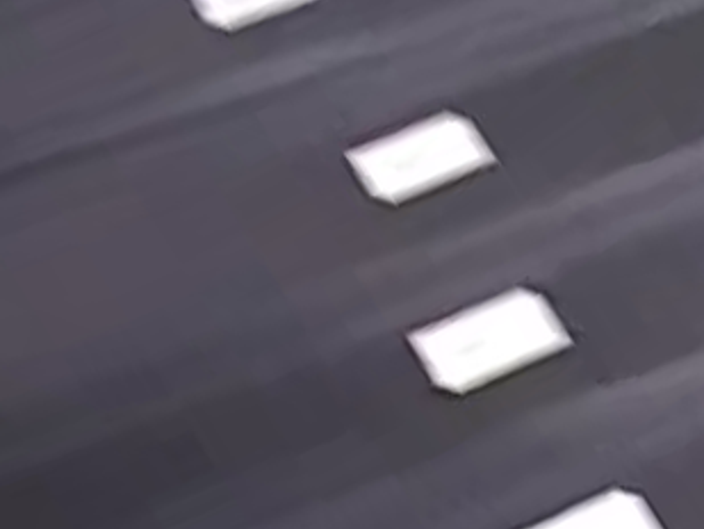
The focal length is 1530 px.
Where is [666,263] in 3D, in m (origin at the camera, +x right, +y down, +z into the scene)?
(0.124, -0.001, 0.597)

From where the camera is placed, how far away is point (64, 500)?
0.570 metres

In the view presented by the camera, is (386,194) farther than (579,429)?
Yes

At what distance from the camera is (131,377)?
59.5 cm

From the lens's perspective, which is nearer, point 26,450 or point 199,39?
point 26,450

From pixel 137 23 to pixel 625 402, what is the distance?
0.278 metres

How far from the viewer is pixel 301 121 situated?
0.662 metres

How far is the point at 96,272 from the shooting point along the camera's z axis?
625 millimetres

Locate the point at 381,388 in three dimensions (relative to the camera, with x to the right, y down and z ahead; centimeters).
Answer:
(1.1, 4.6, 56.8)

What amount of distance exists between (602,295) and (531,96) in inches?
4.34

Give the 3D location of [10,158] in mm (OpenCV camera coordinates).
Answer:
(-138, -42, 648)

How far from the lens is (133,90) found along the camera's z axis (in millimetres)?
657

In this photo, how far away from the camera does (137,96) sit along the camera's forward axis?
65.7 centimetres

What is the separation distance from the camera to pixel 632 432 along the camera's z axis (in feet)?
1.811

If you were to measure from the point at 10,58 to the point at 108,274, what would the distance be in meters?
0.112

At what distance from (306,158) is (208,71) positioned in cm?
5.6

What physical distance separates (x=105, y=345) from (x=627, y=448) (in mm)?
204

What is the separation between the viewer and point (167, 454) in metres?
0.565

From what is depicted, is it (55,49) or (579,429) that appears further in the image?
(55,49)

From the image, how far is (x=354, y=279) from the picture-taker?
60.1 centimetres

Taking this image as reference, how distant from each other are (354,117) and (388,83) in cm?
2.4
